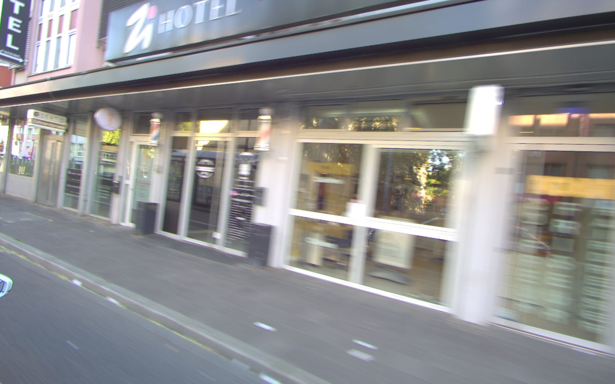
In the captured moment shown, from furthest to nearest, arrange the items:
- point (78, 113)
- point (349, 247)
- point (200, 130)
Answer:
point (78, 113) > point (200, 130) > point (349, 247)

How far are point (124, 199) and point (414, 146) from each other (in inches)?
295

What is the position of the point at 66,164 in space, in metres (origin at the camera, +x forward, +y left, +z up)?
(10.03, 7.68, 1.11)

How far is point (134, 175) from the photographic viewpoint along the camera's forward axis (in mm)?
8222

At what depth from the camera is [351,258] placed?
7.89 meters

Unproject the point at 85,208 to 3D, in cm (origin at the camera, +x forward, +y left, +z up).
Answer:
(925, 656, -21)

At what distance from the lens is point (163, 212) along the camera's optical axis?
7532 mm

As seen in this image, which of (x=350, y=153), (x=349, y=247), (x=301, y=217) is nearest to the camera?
(x=301, y=217)

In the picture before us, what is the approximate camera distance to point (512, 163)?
411 centimetres

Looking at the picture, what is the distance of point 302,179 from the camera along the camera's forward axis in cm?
599

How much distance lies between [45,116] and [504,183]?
12.0m

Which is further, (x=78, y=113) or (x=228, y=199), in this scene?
(x=78, y=113)

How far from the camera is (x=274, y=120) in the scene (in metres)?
5.91

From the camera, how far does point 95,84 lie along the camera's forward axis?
709cm

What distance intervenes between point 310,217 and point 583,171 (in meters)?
5.69

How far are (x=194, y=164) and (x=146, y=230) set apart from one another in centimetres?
190

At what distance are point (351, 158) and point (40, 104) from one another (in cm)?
885

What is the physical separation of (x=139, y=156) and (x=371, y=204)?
21.1 feet

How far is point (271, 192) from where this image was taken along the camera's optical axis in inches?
231

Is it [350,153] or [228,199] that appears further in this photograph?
[350,153]

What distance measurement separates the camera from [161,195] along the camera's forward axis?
7557mm

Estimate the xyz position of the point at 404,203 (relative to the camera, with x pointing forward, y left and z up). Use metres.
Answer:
(10.16, -3.08, -0.08)

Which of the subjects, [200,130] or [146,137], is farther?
[146,137]
